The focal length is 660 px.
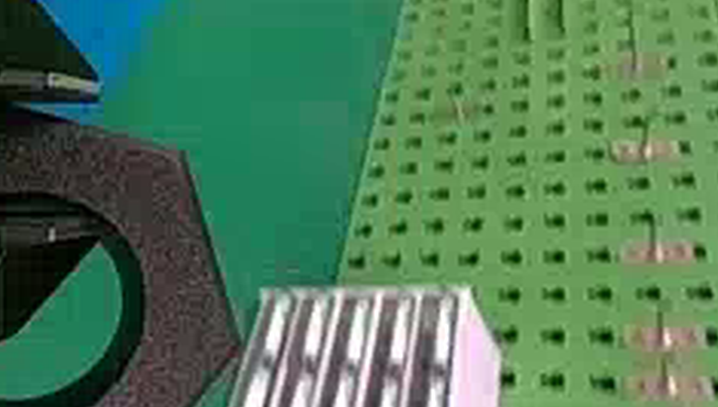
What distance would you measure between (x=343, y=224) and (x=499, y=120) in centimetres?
26.7

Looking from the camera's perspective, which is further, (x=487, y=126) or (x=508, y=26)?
(x=508, y=26)

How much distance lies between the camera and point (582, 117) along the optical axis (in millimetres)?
885

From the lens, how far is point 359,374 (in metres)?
0.601

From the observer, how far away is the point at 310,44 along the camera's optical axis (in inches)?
33.01

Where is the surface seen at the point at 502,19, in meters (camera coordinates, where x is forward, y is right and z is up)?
(1.063, 0.236, 0.302)

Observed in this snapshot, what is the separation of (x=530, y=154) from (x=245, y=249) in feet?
1.358

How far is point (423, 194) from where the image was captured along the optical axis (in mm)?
904

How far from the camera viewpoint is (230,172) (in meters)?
0.660

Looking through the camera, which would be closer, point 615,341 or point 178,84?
point 178,84

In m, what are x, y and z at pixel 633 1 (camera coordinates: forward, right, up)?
(0.984, 0.421, 0.309)

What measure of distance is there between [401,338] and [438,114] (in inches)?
18.24

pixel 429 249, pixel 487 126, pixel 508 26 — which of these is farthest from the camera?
pixel 508 26

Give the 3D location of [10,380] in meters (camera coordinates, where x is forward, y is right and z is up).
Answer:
(0.423, -0.219, -0.111)

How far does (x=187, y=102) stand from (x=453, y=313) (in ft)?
1.009

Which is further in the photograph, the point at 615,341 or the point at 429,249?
the point at 429,249

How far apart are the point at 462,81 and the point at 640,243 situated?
0.384 m

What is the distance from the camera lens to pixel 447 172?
912mm

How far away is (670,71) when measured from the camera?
2.875 ft

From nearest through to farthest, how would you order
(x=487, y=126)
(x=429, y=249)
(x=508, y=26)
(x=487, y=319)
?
(x=487, y=319), (x=429, y=249), (x=487, y=126), (x=508, y=26)

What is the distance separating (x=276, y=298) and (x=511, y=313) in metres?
0.268

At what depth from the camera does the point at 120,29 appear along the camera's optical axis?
393 mm

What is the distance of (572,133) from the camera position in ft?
2.868
